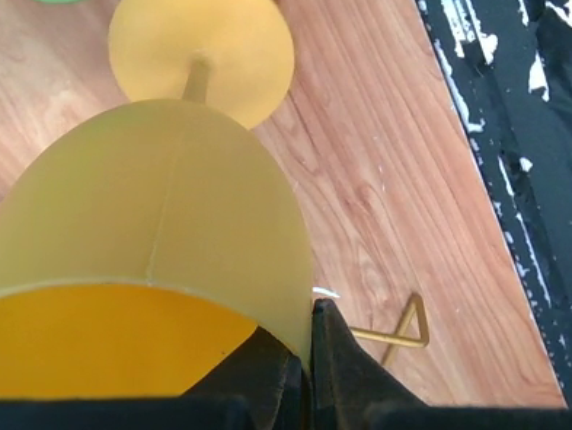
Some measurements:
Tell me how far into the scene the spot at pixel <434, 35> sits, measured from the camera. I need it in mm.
Roughly 249 mm.
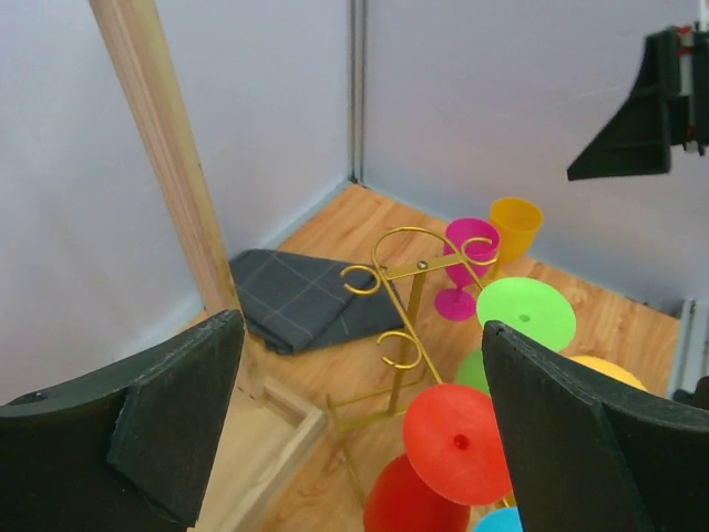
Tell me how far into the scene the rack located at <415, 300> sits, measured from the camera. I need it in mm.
Roughly 409 mm.
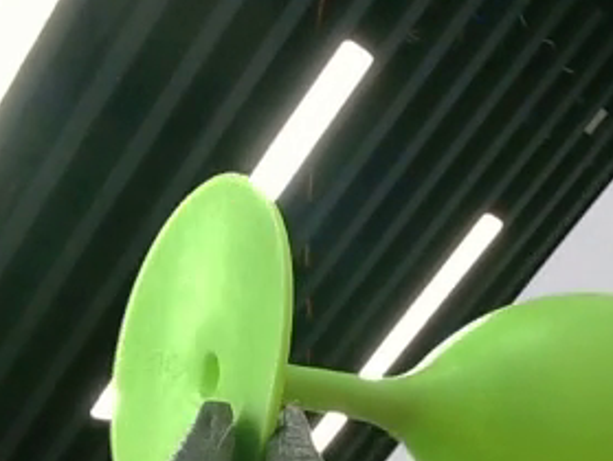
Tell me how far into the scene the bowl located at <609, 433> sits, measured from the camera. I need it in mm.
Roughly 192 mm.
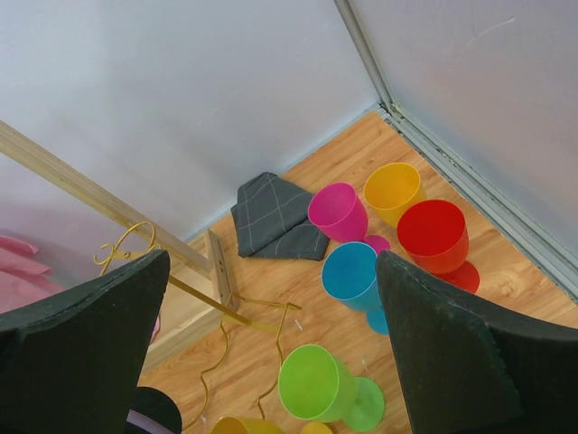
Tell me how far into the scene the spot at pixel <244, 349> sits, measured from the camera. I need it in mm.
Roughly 695 mm.
